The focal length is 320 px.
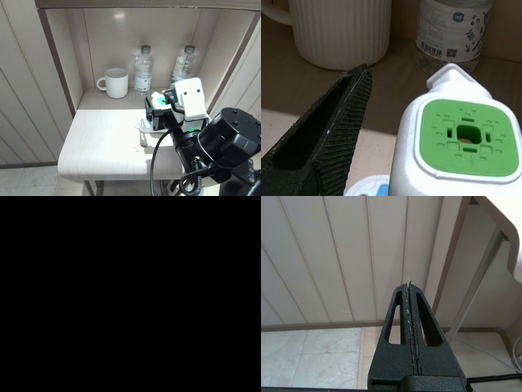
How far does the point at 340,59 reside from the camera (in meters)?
0.319

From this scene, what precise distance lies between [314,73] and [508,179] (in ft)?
0.858

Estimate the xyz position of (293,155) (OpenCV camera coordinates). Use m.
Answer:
(-0.024, 0.014, 0.087)

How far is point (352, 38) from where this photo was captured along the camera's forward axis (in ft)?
1.002

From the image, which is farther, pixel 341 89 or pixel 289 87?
pixel 289 87

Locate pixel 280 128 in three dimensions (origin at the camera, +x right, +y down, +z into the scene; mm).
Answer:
(-83, 23, 267)

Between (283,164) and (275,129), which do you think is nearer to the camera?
(283,164)

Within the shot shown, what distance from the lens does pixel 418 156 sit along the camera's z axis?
0.096m

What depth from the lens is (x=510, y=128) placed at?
10.5 centimetres

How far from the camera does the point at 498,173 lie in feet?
0.302

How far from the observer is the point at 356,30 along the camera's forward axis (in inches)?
11.89

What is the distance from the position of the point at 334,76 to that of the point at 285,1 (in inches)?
5.29

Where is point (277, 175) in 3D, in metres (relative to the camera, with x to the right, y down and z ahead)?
(-0.024, 0.017, 0.077)

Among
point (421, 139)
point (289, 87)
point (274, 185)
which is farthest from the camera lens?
point (289, 87)

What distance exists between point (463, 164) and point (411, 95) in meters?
0.214

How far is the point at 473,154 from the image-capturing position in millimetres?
97

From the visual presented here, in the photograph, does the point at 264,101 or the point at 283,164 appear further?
the point at 264,101

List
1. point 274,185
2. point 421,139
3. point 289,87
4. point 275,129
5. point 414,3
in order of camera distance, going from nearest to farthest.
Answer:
point 274,185 → point 421,139 → point 275,129 → point 289,87 → point 414,3

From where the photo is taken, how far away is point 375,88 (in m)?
0.312

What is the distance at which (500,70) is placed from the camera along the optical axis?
0.350 m

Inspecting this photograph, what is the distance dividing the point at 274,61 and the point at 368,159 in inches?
6.08

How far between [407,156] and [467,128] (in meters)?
0.023

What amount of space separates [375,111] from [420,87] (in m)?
0.056
